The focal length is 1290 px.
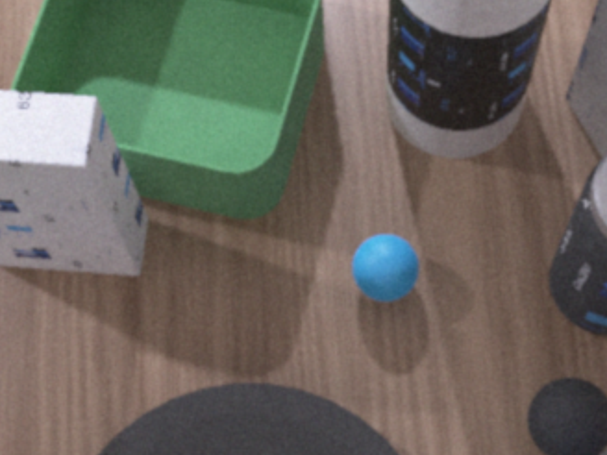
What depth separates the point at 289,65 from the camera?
0.839m

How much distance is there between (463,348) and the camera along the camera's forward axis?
0.771m

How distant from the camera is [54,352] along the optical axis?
0.780 metres

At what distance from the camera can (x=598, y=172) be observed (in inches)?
25.47

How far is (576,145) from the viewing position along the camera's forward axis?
2.671 feet
